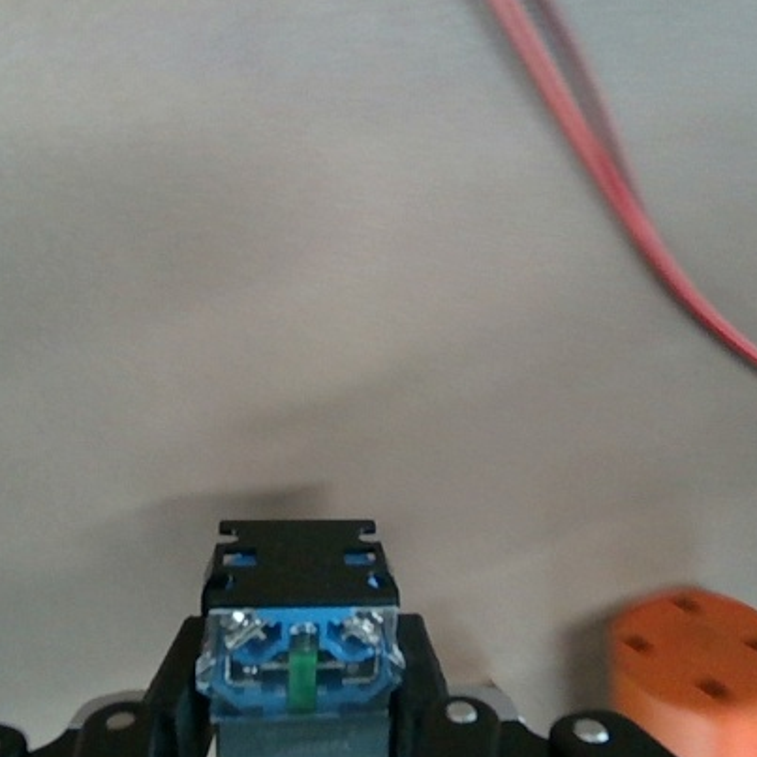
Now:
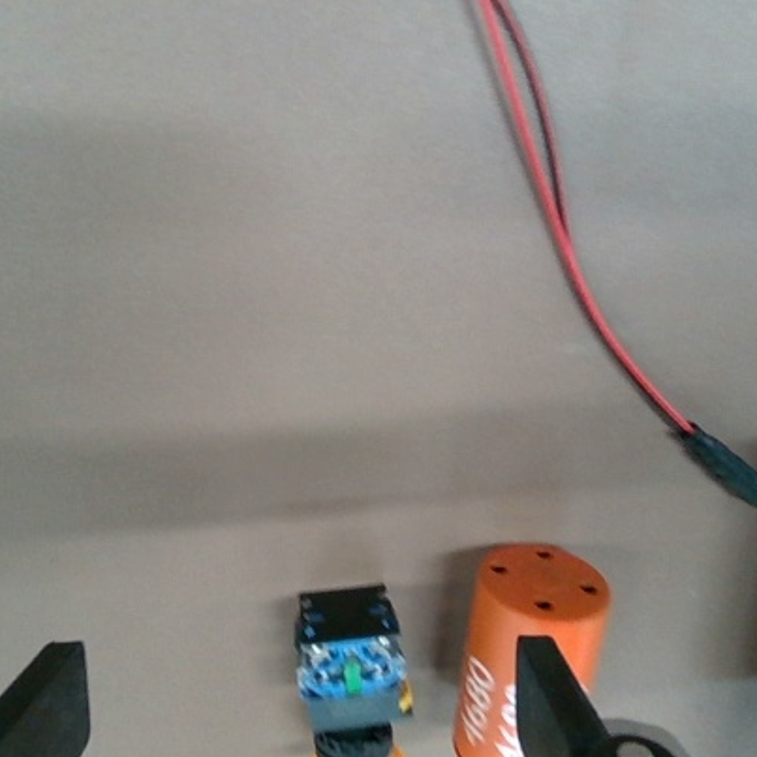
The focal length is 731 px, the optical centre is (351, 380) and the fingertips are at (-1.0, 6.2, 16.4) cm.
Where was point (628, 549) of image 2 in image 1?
out of view
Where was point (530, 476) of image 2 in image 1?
[644, 490]
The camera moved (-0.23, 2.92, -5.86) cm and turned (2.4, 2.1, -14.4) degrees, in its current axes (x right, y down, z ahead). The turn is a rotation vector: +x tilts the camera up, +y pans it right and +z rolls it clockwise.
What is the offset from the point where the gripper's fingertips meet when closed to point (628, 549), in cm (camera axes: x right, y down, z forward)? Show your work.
Same point in image 1: out of view, so can't triangulate
Depth ≈ 27.5 cm
Right of the camera = (x − centre x) × depth / focal length = (628 − 351) × 27.5 / 731 = 10.4 cm
Down from the camera = (y − centre y) × depth / focal length = (549 − 380) × 27.5 / 731 = 6.4 cm
From the fingertips = (right, down, depth) − fingertips = (10.4, 6.4, 27.5) − (-1.0, 6.2, 16.4) = (11.4, 0.2, 11.1) cm
Between the fingers? no
